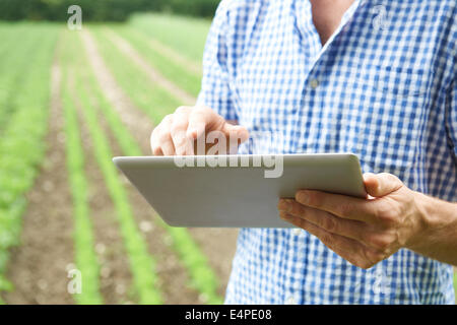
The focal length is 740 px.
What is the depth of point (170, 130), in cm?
83.5
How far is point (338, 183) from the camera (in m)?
0.71
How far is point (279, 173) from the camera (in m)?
0.71
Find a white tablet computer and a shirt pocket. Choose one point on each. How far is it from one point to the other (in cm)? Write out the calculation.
White tablet computer: at (237, 186), depth ≈ 75.3 cm
Shirt pocket: at (394, 117), depth ≈ 83.4 cm
Offset in the image plane ≈ 19.3 cm
Depth offset = 83.4 − 75.3 = 8.1 cm
Straight-line distance = √(offset in the image plane² + depth offset²) = √(19.3² + 8.1²) = 20.9 cm
